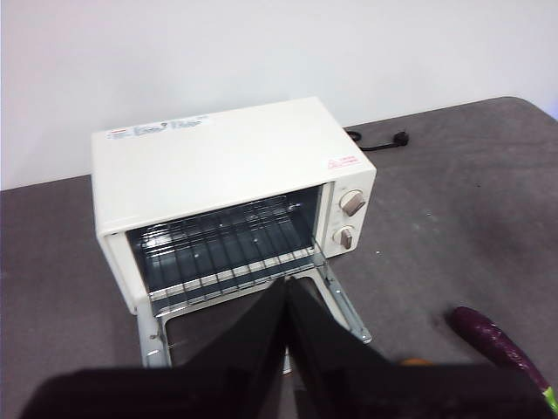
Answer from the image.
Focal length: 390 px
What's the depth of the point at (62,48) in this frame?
65.2cm.

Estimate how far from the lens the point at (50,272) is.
65.3cm.

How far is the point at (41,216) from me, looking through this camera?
74.3cm.

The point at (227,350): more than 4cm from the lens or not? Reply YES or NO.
YES.

